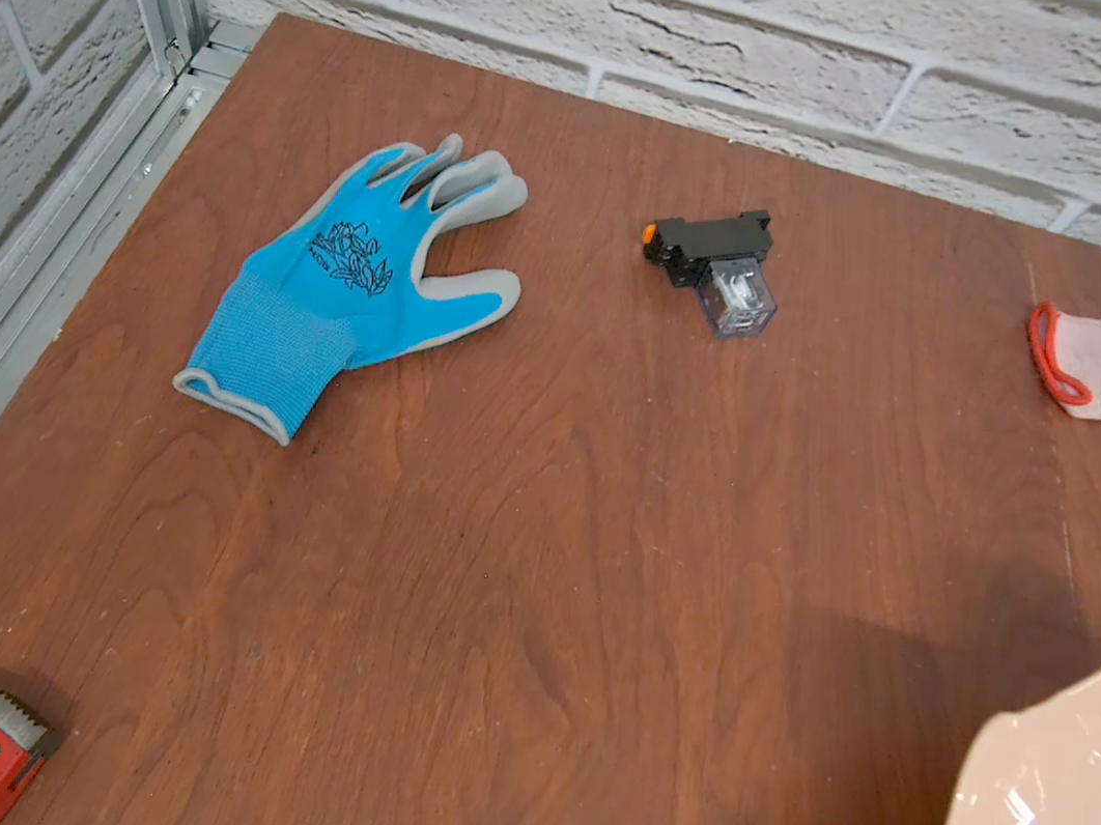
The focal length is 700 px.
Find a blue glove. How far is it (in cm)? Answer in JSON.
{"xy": [334, 303], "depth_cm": 36.3}
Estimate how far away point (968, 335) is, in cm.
41.8
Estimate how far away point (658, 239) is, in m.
0.399
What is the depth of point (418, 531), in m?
0.324
